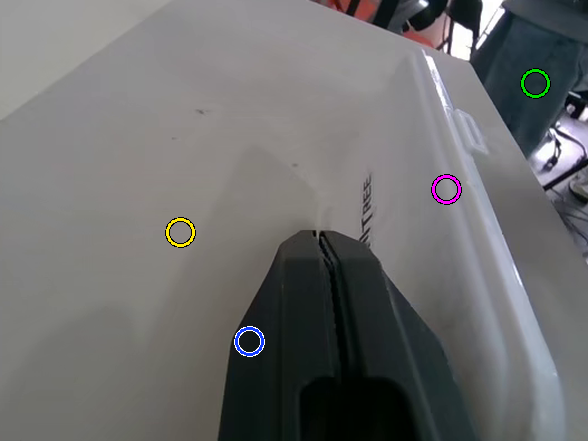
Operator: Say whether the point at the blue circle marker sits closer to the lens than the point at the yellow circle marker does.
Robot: Yes
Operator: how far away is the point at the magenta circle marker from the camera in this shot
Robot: The point at the magenta circle marker appears at a camera distance of 11 centimetres.
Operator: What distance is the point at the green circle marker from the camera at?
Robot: The point at the green circle marker has a depth from the camera of 104 centimetres.
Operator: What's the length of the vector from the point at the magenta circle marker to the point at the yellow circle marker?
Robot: As the crow flies, the point at the magenta circle marker to the point at the yellow circle marker is 11 centimetres.
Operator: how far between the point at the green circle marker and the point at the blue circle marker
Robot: The vector from the point at the green circle marker to the point at the blue circle marker has a length of 118 centimetres.
